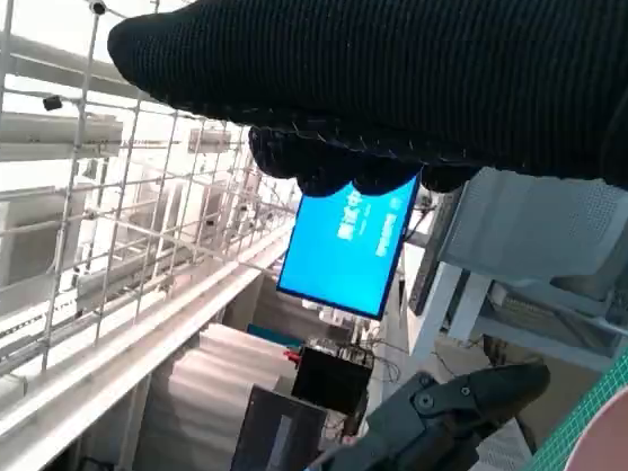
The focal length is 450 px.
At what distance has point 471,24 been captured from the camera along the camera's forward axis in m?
0.060

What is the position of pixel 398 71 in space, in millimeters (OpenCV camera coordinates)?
(12, -23, 64)

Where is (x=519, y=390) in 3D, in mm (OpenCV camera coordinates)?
(101, 76, 219)

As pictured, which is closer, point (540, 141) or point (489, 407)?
point (540, 141)

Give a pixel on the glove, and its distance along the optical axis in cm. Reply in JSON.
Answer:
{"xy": [439, 80], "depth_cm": 6.3}

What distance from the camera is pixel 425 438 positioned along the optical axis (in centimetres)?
20.7

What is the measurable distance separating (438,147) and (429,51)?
0.014 metres

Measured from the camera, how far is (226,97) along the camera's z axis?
75 mm

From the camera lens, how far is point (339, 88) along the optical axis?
68 millimetres

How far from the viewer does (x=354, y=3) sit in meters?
0.065

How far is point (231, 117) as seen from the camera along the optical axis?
79 millimetres

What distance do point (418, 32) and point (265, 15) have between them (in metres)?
0.024

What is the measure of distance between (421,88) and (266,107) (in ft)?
0.083

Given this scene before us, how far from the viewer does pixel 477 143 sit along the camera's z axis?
6.4 cm

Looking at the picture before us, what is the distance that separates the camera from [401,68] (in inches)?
2.51

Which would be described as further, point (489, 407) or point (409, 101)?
point (489, 407)
